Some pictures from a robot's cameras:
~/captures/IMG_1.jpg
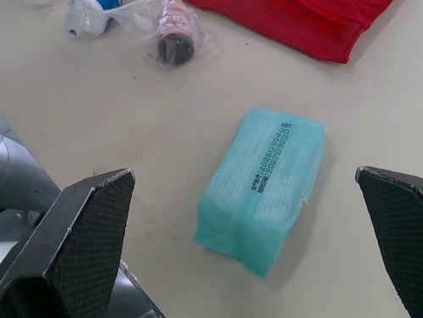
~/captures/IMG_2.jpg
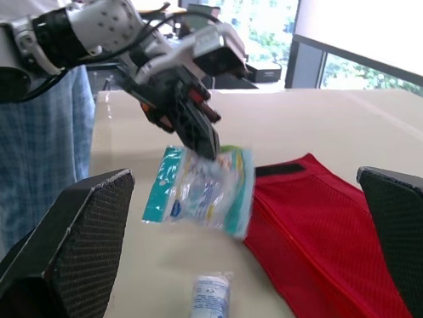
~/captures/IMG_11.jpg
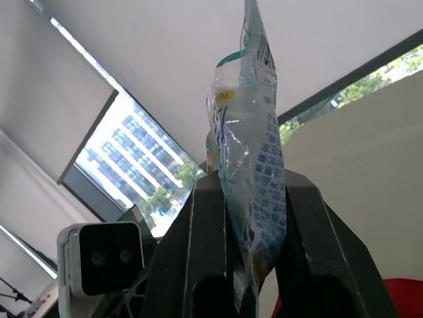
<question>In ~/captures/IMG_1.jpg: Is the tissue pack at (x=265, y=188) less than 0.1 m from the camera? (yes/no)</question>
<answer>no</answer>
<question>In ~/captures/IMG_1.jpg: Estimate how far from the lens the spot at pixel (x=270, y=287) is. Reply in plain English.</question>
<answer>The camera is separated from the spot at pixel (x=270, y=287) by 0.150 m.</answer>
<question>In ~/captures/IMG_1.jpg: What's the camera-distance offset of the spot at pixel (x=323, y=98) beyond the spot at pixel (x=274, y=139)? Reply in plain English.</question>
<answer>Measured from the camera, the spot at pixel (x=323, y=98) sits behind the spot at pixel (x=274, y=139) by 0.046 m.</answer>
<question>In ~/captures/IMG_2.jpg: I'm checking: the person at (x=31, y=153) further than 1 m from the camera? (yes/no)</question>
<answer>no</answer>
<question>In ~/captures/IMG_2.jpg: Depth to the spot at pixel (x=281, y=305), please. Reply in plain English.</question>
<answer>From the lens, the spot at pixel (x=281, y=305) is about 0.275 m away.</answer>
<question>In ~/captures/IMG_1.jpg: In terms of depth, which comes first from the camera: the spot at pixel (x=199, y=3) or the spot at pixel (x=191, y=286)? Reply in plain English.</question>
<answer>Of the two, the spot at pixel (x=199, y=3) and the spot at pixel (x=191, y=286), the one nearest the camera is the spot at pixel (x=191, y=286).</answer>
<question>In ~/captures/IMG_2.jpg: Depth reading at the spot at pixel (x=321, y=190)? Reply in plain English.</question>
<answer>Relative to the camera, the spot at pixel (x=321, y=190) sits at a depth of 0.410 m.</answer>
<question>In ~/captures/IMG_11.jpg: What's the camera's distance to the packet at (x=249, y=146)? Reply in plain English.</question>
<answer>The packet at (x=249, y=146) has a depth from the camera of 0.067 m.</answer>
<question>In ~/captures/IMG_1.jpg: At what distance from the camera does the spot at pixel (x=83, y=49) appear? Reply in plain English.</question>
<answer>Measured from the camera, the spot at pixel (x=83, y=49) is 0.264 m away.</answer>
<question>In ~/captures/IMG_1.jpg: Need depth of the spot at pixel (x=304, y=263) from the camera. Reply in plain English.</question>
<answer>The distance from the camera to the spot at pixel (x=304, y=263) is 0.156 m.</answer>
